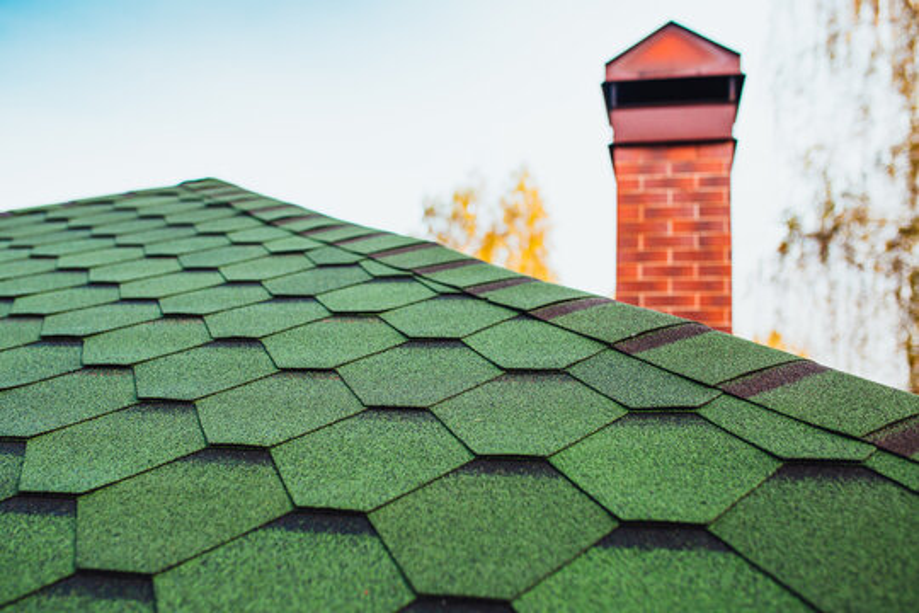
Please work out how wide the brick chimney at (674, 172) is. A rough figure will do. Say it as you would aloud.

fifty-one centimetres

Need depth of the brick chimney at (674, 172) from the camera. A rough figure will do. Say it as you would aloud.

two hundred ninety-eight centimetres

How far from the chimney cap at (673, 57) is the brick chimney at (674, 172)? A rough figure will do. Say it as you would aloud.

fifty-five centimetres

What's the z-distance of the chimney cap at (673, 57) from the camera? A rough figure will do. Say it as you would aloud.

three hundred three centimetres

